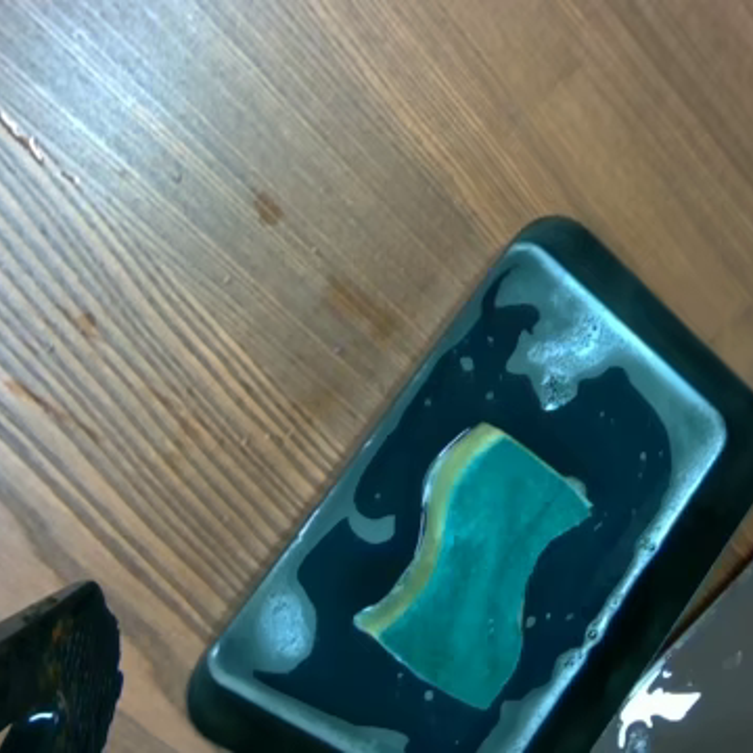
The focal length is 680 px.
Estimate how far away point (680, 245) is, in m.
0.371
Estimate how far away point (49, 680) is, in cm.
8.1
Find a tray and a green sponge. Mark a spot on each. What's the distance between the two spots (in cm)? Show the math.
Tray: at (563, 362), depth ≈ 35.0 cm
Green sponge: at (503, 503), depth ≈ 34.2 cm
Offset in the image plane ≈ 7.7 cm
Depth offset = 35.0 - 34.2 = 0.8 cm
Total distance = √(offset in the image plane² + depth offset²) = √(7.7² + 0.8²) = 7.7 cm
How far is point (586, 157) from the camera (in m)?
0.350
